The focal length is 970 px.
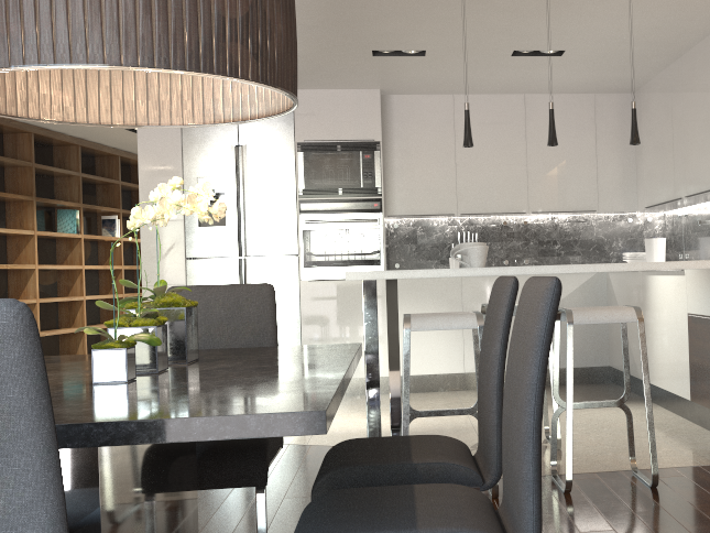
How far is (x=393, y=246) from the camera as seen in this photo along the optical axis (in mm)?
8585

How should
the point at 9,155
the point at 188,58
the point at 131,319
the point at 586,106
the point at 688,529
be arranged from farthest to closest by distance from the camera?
the point at 9,155
the point at 586,106
the point at 688,529
the point at 131,319
the point at 188,58

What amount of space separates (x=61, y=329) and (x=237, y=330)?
7.28 metres

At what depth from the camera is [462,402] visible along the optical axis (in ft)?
23.9

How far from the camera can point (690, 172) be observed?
6599 mm

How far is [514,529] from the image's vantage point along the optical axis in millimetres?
1981

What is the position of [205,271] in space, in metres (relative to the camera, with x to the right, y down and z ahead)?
(-1.16, 0.04, 8.06)

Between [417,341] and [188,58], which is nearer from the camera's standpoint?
[188,58]

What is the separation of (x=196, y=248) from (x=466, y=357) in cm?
232

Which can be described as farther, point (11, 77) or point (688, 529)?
point (688, 529)

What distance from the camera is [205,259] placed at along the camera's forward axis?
8064 millimetres

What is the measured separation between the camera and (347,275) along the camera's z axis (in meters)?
4.60

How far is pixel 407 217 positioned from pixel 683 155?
2.53m

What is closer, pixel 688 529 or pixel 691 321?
pixel 688 529

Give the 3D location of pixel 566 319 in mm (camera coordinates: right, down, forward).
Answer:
(912, 233, 4136)

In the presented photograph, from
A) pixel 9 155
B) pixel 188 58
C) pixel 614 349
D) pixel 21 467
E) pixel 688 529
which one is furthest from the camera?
pixel 9 155

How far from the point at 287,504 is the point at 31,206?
6.34 m

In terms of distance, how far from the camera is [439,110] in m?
8.25

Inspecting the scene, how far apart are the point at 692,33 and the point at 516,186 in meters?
2.44

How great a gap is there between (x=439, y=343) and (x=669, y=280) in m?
2.43

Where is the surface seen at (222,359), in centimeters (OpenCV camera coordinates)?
(-36, 26, 279)

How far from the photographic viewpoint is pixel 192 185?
808cm

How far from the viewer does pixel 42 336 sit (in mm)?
10443
